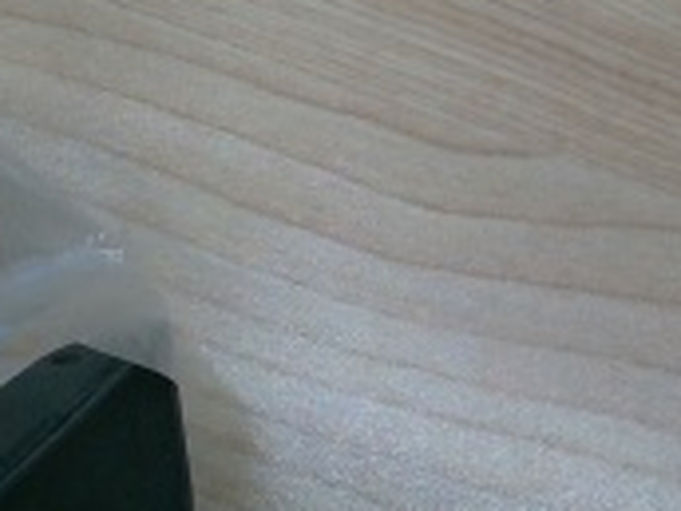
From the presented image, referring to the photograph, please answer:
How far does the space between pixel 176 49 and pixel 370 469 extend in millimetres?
72

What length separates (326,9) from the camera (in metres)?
0.136

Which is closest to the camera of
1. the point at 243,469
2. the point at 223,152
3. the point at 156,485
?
the point at 156,485

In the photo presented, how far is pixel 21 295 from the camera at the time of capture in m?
0.105

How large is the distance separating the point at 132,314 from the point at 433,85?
5.2 cm

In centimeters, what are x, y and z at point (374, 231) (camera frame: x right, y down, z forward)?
(0.5, -0.3, 11.8)

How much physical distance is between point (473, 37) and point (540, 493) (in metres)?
0.068

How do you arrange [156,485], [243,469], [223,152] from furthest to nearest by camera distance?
[223,152]
[243,469]
[156,485]

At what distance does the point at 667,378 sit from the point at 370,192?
4.7 cm

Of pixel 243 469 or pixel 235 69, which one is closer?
pixel 243 469

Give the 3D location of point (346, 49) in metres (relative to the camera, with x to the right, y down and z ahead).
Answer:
(0.002, -0.031, 0.132)

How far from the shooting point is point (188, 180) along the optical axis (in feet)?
0.421

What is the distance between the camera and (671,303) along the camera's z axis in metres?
0.105

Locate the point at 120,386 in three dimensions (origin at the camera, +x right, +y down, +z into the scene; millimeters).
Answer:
(-18, 11, 79)

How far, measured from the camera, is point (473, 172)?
0.391 ft

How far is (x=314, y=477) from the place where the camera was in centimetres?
10.5

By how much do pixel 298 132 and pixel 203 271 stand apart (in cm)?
2.4

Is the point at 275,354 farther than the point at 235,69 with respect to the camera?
No

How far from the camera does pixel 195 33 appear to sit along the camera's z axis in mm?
140

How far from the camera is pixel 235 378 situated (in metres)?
0.113

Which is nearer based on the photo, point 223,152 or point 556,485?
point 556,485

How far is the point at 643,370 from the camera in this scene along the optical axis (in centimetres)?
10.2

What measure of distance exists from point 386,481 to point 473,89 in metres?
0.057
